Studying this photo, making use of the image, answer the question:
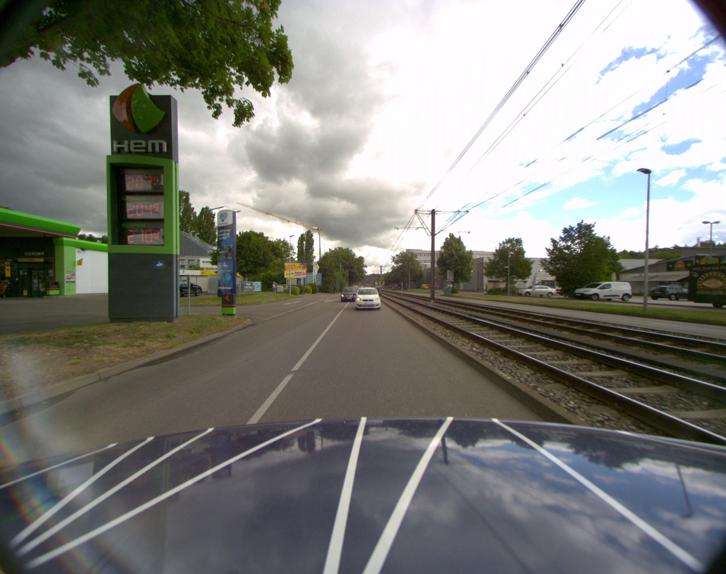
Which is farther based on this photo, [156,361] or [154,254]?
[154,254]

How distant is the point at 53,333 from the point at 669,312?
27.2m

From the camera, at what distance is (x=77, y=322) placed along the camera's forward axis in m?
9.80

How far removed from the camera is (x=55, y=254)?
18269mm

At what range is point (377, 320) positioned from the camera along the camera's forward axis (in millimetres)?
12477

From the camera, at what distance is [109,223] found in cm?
822

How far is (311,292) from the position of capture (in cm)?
4604

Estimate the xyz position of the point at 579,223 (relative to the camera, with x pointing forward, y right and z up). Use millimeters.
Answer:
(26765, 22529, 6912)

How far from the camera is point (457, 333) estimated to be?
7699mm

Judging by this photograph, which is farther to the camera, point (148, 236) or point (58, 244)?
point (58, 244)

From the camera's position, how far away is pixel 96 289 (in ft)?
67.7

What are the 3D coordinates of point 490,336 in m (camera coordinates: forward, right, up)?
(8.02, 3.96, -1.48)

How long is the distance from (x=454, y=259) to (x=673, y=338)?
4111 cm

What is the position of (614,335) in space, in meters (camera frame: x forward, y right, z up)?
(8.04, 7.90, -1.43)

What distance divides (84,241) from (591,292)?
1702 inches

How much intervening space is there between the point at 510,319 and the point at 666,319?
30.6 ft

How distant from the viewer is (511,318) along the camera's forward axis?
1272cm

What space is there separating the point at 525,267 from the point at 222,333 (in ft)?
135

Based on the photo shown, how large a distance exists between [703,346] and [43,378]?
14.1 metres

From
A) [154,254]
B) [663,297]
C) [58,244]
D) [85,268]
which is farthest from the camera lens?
[663,297]

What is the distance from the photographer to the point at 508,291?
40.2 m

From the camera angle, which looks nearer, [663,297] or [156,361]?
[156,361]

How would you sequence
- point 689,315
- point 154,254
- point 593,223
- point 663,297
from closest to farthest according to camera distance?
1. point 154,254
2. point 689,315
3. point 593,223
4. point 663,297
